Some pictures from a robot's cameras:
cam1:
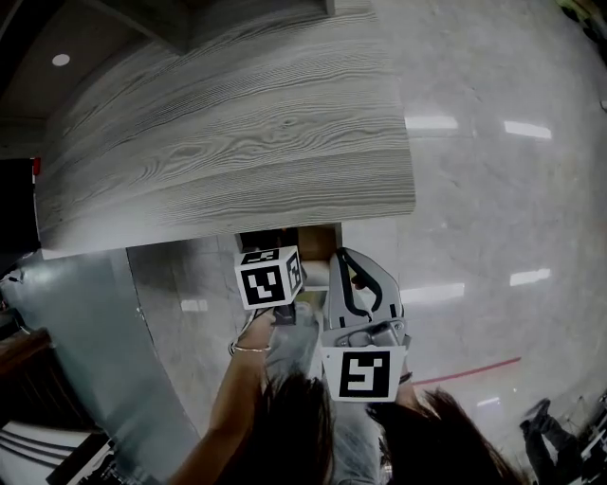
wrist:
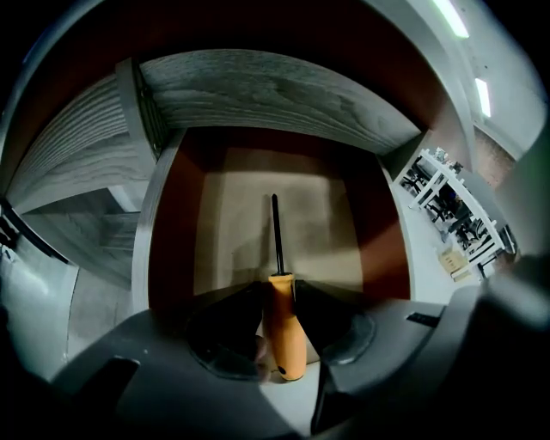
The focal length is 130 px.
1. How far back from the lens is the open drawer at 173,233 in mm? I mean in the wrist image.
69 mm
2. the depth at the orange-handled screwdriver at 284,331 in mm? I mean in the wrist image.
92 mm
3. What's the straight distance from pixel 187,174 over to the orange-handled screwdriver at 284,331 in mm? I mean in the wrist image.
151 mm
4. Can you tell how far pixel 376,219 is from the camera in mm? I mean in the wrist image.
112 mm
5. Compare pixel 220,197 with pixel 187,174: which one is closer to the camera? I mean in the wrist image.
pixel 187,174
